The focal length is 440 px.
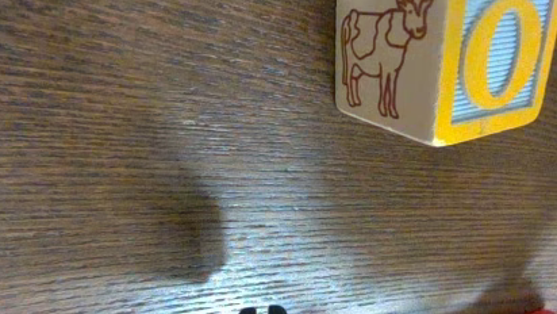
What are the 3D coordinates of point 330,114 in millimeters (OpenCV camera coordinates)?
(12, -10, 105)

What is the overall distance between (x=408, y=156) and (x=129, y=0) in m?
0.081

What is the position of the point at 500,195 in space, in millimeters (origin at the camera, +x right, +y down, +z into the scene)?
(74, 13, 147)

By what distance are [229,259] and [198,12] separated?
0.055 metres

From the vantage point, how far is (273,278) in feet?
0.367

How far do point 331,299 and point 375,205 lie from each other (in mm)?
30

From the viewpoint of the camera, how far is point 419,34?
0.076m

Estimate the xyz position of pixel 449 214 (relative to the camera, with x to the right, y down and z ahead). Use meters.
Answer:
(0.053, 0.018, 0.137)

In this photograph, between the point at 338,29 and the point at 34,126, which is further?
the point at 338,29

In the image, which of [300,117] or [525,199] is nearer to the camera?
[300,117]

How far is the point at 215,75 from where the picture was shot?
0.089 m

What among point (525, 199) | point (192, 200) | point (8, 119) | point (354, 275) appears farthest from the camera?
point (525, 199)

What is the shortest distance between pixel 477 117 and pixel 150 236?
0.070 m

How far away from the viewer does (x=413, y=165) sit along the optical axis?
12.3 centimetres

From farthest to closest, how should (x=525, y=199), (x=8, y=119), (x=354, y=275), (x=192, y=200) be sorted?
(x=525, y=199), (x=354, y=275), (x=192, y=200), (x=8, y=119)

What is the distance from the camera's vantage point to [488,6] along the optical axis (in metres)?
0.076

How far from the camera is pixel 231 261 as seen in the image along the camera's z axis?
4.09 inches

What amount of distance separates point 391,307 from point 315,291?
0.108 ft

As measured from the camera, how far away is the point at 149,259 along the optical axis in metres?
0.094

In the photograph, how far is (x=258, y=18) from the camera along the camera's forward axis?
90 mm

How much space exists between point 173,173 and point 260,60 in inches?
1.17

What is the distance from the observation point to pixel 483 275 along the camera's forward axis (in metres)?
0.158

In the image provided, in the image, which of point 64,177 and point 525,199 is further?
point 525,199
